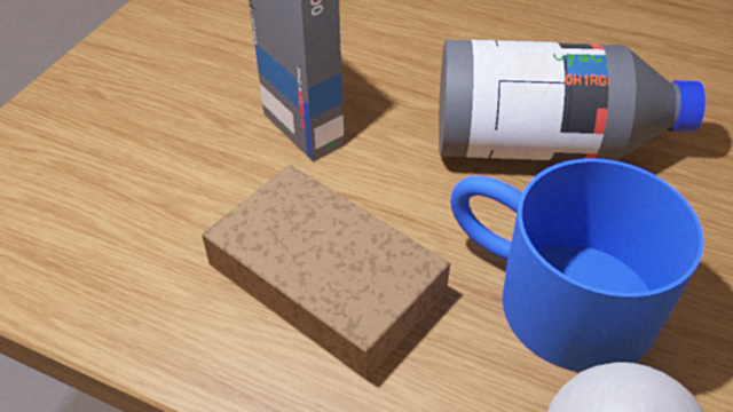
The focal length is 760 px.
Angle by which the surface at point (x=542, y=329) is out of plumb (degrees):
2
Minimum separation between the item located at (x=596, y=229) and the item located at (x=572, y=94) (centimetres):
4.5
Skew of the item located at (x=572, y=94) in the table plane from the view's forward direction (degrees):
87
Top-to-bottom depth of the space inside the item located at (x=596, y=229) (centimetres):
6.3
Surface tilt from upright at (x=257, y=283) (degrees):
0
